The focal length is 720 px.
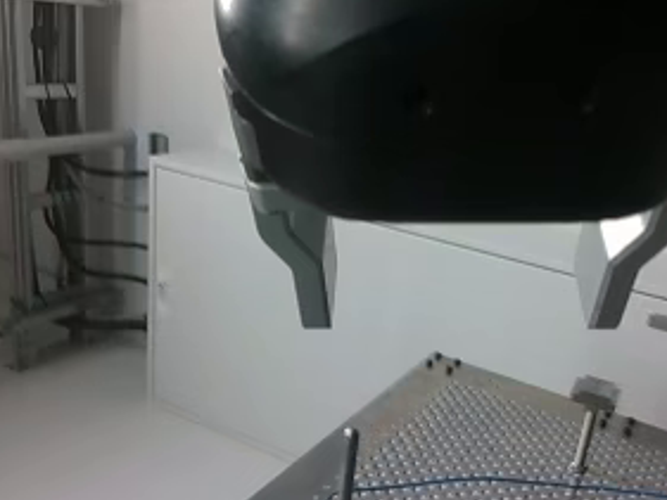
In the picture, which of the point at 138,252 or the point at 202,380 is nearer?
the point at 202,380

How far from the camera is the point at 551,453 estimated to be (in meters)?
0.795

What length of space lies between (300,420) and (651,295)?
924 millimetres

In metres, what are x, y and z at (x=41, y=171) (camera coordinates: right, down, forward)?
(-0.823, -0.220, 2.162)

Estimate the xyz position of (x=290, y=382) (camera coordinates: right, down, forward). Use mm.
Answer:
(-105, 330, 1797)

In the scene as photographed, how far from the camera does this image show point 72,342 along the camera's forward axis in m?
2.376

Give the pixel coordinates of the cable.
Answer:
[504, 479]

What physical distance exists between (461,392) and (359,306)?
0.729m

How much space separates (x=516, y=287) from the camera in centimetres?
141.4

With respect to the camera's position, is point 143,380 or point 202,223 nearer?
point 202,223

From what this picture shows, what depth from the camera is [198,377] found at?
1.967 m

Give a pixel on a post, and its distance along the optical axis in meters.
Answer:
(347, 477), 0.529 meters

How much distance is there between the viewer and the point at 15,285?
2160mm

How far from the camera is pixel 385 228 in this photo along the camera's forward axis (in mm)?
1543

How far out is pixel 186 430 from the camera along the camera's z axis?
1.959 metres

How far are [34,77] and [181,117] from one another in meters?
0.386

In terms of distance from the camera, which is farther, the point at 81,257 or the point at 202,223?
the point at 81,257

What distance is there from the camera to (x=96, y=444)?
1.866 m

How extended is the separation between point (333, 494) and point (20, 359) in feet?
5.698
